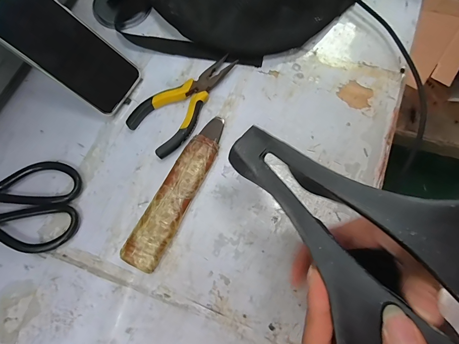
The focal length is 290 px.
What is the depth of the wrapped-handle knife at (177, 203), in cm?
33.3
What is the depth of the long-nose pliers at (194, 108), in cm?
36.6
